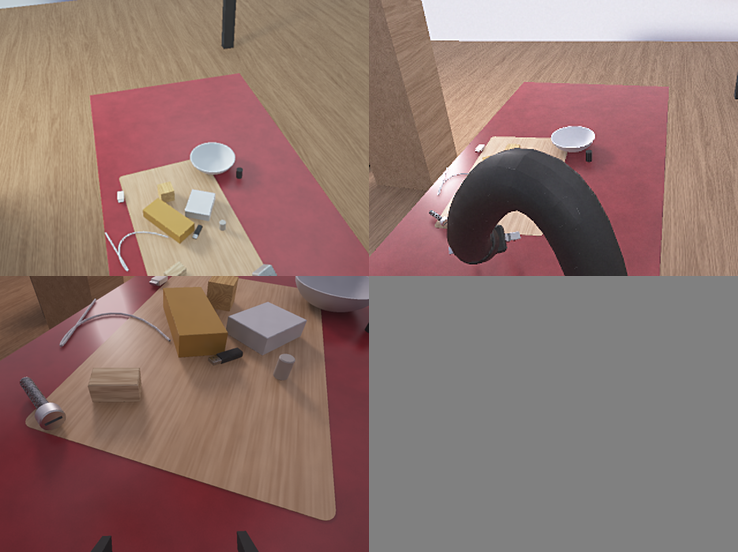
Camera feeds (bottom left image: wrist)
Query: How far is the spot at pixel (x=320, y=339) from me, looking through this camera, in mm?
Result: About 371 millimetres.
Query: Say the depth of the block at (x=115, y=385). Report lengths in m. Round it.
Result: About 0.25 metres.
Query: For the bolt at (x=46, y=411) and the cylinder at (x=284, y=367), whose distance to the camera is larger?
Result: The cylinder.
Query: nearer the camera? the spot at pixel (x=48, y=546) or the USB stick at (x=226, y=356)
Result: The spot at pixel (x=48, y=546).
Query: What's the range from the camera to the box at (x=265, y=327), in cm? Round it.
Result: About 34 centimetres.
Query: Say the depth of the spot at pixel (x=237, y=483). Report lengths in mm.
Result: About 210 millimetres.
